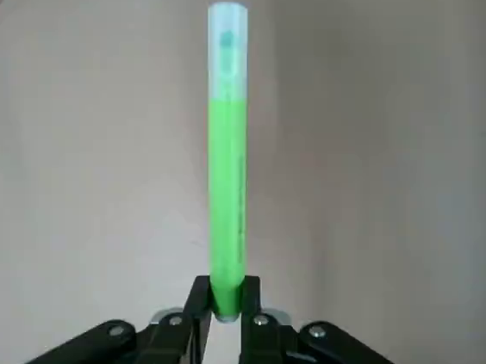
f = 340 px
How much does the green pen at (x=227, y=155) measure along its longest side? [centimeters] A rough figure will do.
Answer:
13
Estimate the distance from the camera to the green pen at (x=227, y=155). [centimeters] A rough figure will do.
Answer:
13
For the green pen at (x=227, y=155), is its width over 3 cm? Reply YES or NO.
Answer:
NO.
